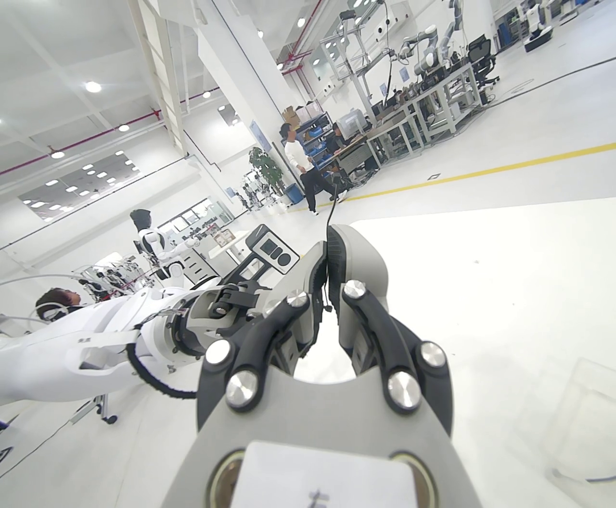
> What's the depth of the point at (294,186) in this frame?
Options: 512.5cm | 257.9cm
512.5cm
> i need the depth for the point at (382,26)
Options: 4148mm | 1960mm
4148mm
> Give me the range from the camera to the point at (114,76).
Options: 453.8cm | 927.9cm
453.8cm
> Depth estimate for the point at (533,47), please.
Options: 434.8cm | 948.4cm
434.8cm
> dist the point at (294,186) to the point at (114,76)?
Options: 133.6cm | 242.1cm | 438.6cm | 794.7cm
438.6cm
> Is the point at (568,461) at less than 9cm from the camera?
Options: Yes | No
No
